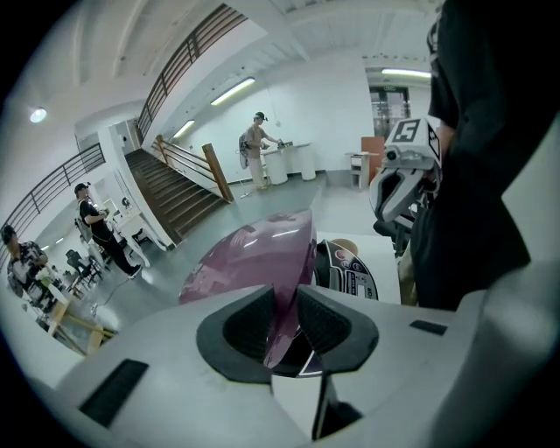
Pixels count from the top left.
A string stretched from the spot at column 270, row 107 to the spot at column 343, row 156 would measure 1.9 m.
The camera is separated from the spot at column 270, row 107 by 2.3 m.
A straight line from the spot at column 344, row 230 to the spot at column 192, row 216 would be 2.6 m long.
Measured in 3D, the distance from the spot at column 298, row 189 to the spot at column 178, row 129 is 4.3 m.
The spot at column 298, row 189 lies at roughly 2.5 m from the camera.
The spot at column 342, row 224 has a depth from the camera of 1.7 m.
